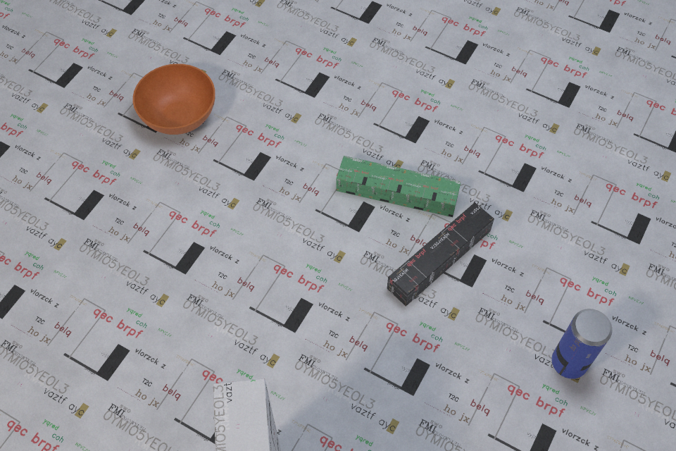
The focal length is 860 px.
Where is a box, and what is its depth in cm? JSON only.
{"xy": [398, 186], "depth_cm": 135.0}
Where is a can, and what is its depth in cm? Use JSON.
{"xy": [581, 343], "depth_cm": 112.4}
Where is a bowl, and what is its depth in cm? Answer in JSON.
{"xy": [174, 99], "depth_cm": 148.0}
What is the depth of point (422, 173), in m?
1.362
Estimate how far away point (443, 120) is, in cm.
146.1
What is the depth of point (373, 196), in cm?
137.4
